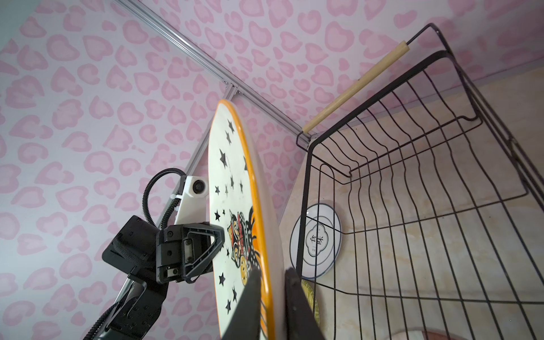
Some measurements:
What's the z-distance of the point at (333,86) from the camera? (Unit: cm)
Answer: ~59.1 cm
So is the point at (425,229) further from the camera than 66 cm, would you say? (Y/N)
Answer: N
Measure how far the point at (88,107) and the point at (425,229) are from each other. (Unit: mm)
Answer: ~916 mm
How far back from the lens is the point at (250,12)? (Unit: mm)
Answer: ~499 mm
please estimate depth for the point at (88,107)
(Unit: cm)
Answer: ~58.0 cm
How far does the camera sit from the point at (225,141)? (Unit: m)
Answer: ~0.152 m
